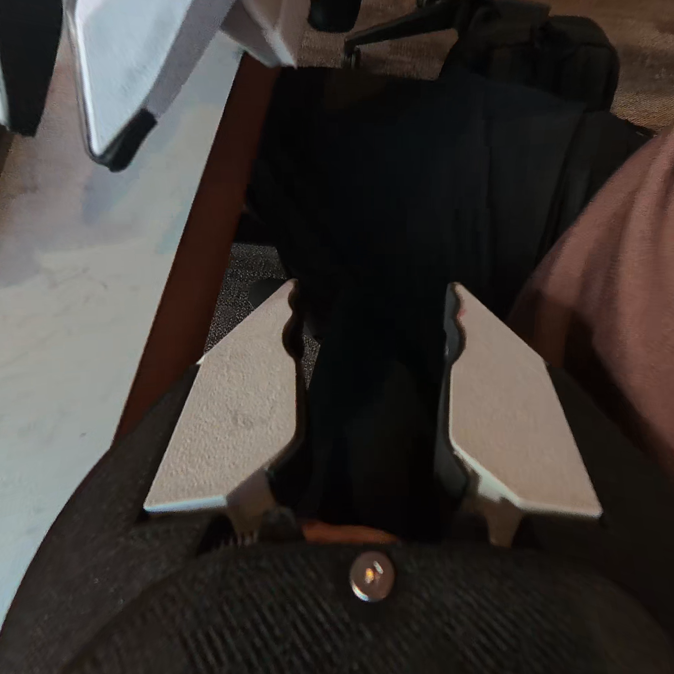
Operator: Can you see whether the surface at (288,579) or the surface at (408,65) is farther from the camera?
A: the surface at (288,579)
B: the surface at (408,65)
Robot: B: the surface at (408,65)
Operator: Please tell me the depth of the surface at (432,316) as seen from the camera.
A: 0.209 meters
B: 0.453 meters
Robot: A: 0.209 meters
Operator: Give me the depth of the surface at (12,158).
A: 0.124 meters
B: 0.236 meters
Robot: A: 0.124 meters
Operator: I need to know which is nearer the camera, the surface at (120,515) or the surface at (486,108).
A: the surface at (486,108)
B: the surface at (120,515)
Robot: B: the surface at (120,515)
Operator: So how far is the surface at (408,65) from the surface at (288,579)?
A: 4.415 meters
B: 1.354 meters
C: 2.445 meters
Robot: B: 1.354 meters
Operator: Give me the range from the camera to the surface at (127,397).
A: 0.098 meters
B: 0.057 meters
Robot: A: 0.098 meters
